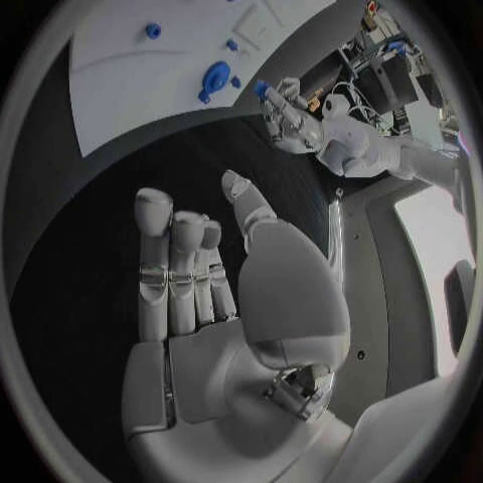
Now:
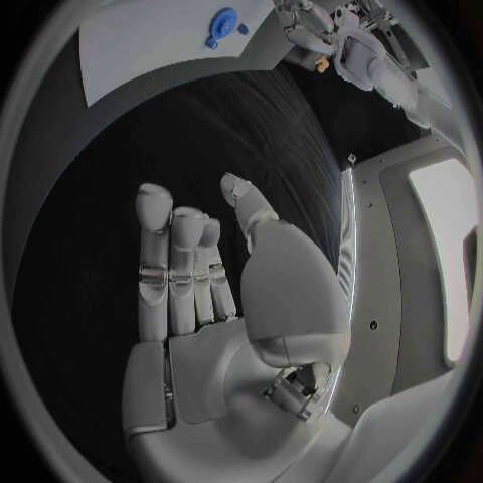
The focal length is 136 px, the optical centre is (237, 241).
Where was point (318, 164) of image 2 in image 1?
[306, 199]
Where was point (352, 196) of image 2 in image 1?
[339, 228]
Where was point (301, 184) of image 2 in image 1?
[289, 220]
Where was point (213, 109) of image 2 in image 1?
[207, 145]
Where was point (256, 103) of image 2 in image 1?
[248, 140]
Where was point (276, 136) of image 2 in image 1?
[266, 173]
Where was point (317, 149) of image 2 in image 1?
[306, 184]
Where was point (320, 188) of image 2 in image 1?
[308, 223]
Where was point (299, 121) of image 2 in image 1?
[289, 157]
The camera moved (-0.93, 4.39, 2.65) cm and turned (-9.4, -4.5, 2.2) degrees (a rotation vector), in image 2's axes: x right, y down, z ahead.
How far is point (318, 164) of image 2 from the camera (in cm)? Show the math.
In image 1: (306, 199)
Lens distortion: too large to triangulate
Depth by eye ≈ 152.2 cm
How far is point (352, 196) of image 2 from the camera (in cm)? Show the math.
In image 1: (339, 228)
Lens distortion: too large to triangulate
Depth by eye ≈ 185.9 cm
